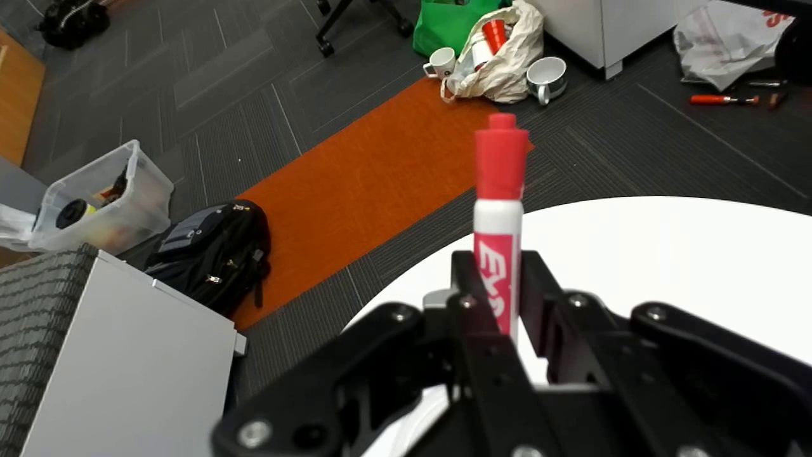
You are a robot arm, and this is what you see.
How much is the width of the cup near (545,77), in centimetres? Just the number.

11.6

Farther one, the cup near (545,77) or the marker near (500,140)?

cup

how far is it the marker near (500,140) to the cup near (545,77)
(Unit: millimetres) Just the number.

1405

